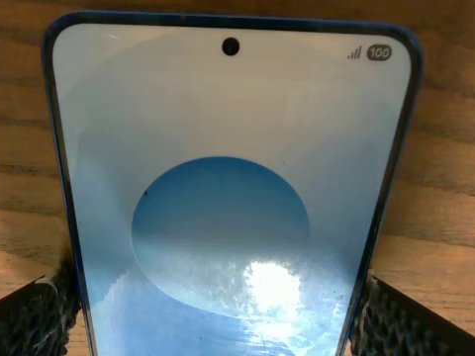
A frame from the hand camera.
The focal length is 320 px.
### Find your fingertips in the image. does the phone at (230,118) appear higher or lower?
higher

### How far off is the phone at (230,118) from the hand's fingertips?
2.1 inches

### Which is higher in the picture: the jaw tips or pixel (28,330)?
the jaw tips

